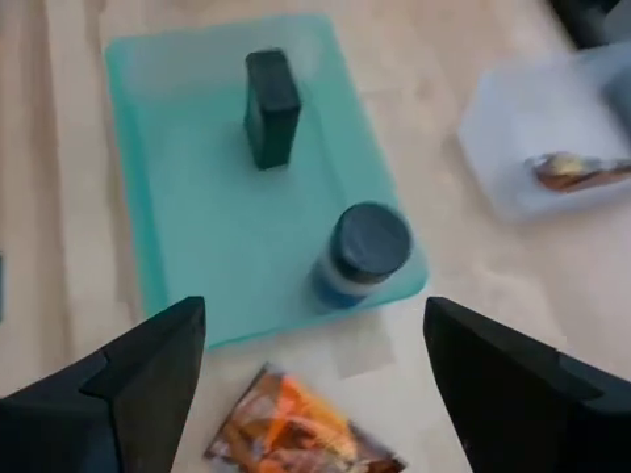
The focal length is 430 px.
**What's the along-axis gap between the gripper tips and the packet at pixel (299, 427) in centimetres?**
13.0 centimetres

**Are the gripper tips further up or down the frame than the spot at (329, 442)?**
up

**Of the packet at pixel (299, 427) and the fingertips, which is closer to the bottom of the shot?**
the packet at pixel (299, 427)

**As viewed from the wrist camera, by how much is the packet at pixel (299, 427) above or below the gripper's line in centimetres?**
16.8 centimetres down

